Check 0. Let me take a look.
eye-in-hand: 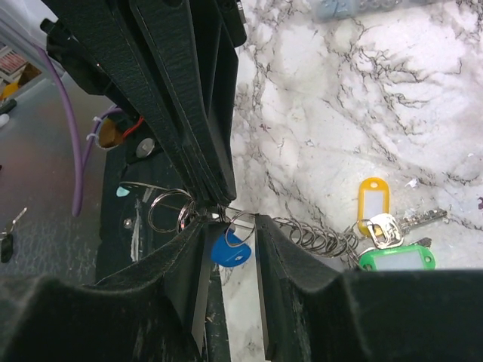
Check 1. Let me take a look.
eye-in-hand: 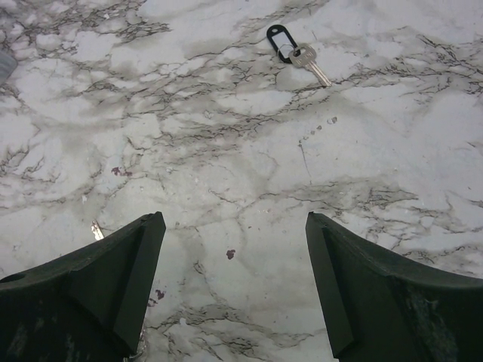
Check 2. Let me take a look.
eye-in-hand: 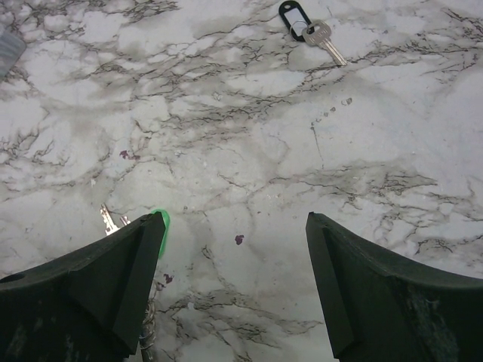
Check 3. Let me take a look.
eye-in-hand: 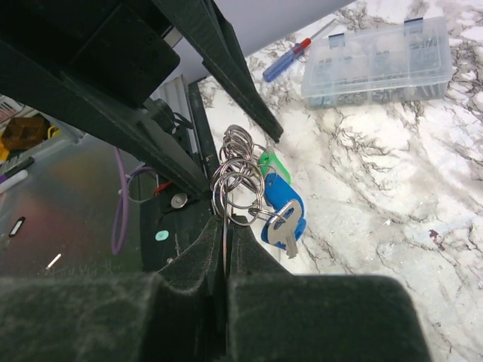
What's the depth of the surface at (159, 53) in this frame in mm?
161 mm or so.
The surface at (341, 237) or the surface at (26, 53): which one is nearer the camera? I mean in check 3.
The surface at (26, 53) is nearer.
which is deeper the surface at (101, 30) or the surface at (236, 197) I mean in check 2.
The surface at (101, 30), I'd say.
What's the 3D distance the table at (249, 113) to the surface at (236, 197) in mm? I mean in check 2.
Straight line: 81 mm.
